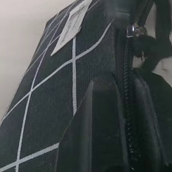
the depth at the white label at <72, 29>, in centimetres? 18.5 centimetres, roughly.
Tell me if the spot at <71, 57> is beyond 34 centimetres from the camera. No
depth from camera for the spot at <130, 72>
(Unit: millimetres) Depth: 87 millimetres.
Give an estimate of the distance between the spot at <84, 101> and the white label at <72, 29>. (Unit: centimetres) approx 11.8 centimetres
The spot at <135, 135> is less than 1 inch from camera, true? No
